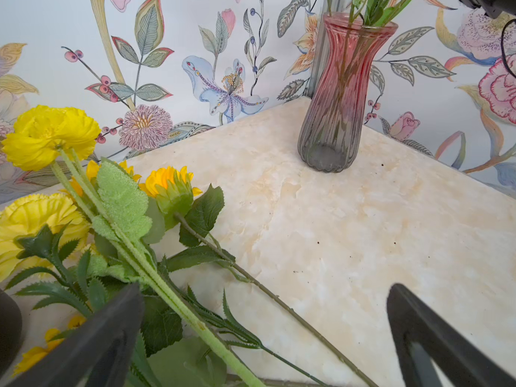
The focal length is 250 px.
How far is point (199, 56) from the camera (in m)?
0.444
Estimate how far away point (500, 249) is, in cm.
33.3
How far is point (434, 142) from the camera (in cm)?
55.5
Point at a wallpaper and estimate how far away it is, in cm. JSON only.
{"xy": [163, 35], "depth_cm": 38.8}
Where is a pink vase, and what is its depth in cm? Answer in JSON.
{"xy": [329, 137], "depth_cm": 38.9}
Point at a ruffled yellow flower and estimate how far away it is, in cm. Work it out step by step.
Location: (49, 128)
Opposite edges: (43, 105), (56, 158)
Apparent span = √((56 - 43)² + (158 - 105)²) = 55 px
Actual span ≈ 4.7 cm
Depth = focal length × actual span / apparent span = 250 × 4.7 / 55 = 21.4 cm
